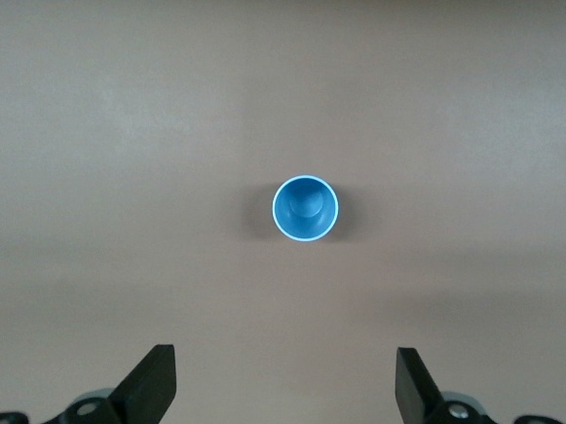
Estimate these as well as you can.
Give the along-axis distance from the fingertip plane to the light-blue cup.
14.8 inches.
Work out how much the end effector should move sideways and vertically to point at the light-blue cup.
Right by 0.1 inches, then up by 1.3 inches.
